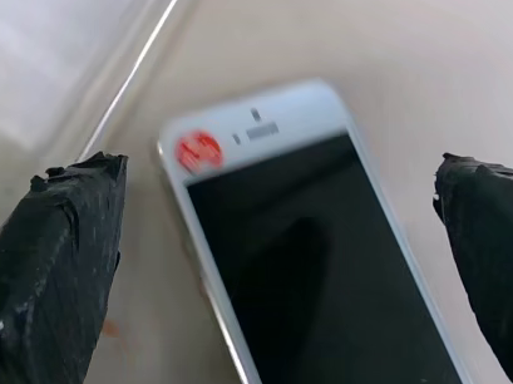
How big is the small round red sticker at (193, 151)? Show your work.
Physical span ≈ 1.1 cm
Edge pixels: (175, 155), (218, 146)
Span in pixels = sqrt((218 - 175)^2 + (155 - 146)^2) = 44 px
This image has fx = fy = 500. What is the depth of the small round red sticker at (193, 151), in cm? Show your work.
Distance from the camera = focal length * physical span / span in pixels = 500 * 1.1 / 44 = 12.5 cm
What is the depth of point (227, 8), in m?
0.142
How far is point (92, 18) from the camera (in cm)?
12.8
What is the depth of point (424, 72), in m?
0.157
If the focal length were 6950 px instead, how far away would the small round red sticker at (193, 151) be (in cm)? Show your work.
Distance from the camera = focal length * physical span / span in pixels = 6950 * 1.1 / 44 = 173.8 cm
